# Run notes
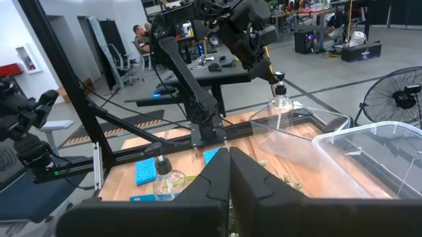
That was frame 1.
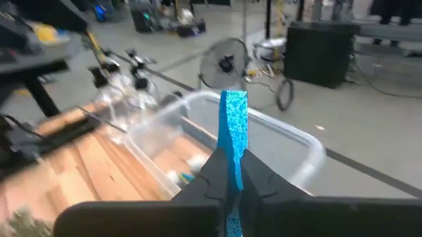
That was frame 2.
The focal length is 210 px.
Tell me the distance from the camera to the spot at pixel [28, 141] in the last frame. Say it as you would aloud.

Fifty-four centimetres.

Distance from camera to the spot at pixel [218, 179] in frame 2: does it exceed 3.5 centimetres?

Yes.

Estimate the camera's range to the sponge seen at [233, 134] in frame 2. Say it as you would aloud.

Ten centimetres.

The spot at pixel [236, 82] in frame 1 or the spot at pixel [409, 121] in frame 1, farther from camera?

The spot at pixel [409, 121] in frame 1.

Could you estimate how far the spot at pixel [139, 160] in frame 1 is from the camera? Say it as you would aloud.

Seventy-five centimetres.

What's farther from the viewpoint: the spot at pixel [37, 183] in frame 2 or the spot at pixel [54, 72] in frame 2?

The spot at pixel [54, 72] in frame 2.

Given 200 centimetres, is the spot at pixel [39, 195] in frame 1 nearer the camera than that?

Yes.

